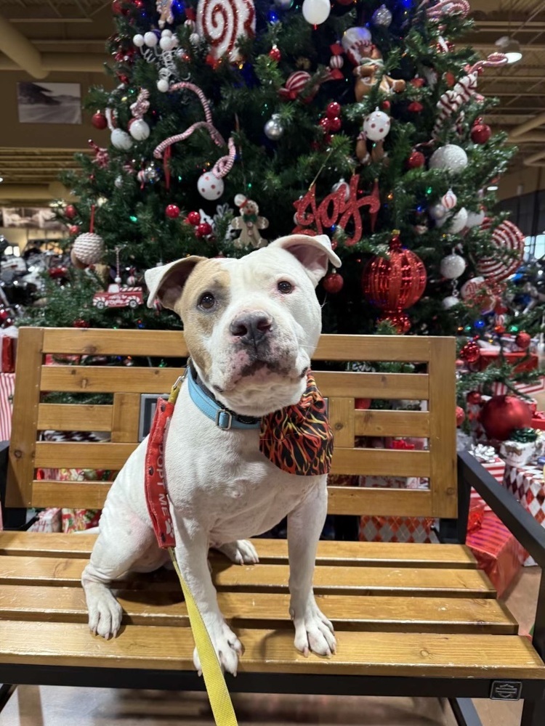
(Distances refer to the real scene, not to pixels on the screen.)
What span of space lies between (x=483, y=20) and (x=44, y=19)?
14.9ft

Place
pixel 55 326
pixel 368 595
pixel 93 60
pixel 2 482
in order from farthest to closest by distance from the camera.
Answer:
pixel 93 60, pixel 55 326, pixel 2 482, pixel 368 595

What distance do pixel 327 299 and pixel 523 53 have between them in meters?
5.62

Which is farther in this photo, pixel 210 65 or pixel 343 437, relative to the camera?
pixel 210 65

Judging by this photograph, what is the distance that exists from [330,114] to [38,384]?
140 centimetres

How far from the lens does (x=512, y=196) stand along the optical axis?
41.8ft

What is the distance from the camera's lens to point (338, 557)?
1.31m

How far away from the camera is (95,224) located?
7.25 ft

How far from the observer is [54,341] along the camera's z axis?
1.50 meters

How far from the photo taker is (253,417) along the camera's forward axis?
2.81 ft

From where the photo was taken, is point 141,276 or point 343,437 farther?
point 141,276

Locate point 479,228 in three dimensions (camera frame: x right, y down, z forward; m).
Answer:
(0.99, -0.64, 2.33)

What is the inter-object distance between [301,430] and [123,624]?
0.60 meters

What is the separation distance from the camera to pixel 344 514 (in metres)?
1.50

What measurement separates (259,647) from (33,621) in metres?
0.49

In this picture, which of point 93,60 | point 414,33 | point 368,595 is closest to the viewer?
point 368,595

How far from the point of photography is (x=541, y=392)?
15.1 feet

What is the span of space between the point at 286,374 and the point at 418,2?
6.47 ft

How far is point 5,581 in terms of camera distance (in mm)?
1165

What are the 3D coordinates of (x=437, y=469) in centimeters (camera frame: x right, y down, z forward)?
(50, 32, 147)

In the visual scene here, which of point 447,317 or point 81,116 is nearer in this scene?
point 447,317

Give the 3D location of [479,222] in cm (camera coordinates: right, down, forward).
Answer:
(100, -68, 235)

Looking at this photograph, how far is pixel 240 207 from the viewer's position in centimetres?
184
